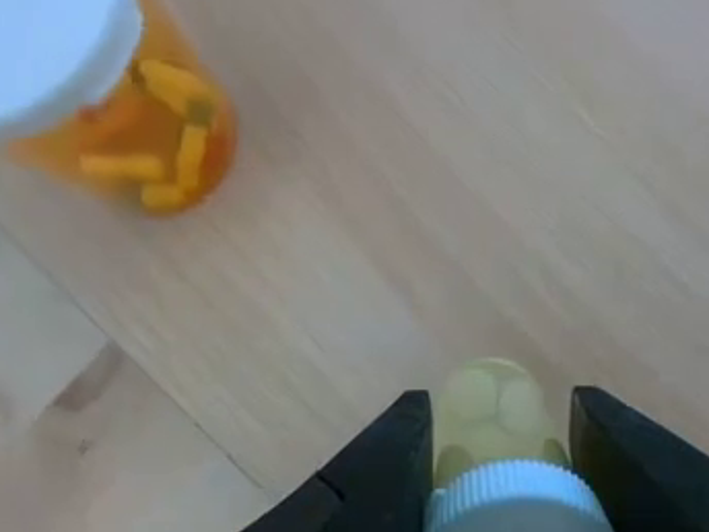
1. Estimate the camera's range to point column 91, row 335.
8.3in
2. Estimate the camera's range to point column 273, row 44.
6.4in
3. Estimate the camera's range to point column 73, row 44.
4.0in
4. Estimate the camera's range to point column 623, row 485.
2.9in
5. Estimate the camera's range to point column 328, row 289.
6.0in
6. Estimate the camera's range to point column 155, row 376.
6.2in
